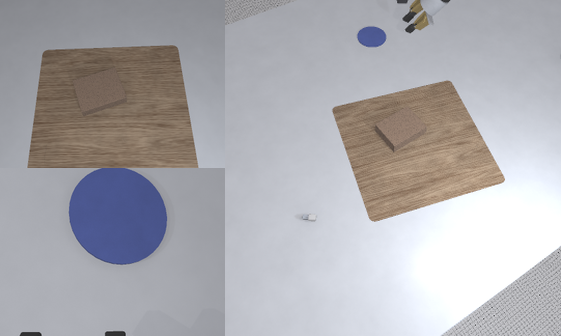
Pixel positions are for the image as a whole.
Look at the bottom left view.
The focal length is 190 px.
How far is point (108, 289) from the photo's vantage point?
178 mm

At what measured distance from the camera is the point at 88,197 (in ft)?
0.621

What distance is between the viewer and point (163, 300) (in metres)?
0.187

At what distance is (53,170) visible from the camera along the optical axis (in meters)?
0.192

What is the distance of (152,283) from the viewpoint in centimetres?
18.8

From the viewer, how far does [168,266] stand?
19.6 centimetres

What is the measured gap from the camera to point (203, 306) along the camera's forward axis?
0.195m

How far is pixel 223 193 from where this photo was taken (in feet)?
0.756

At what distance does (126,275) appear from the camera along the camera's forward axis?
184 millimetres
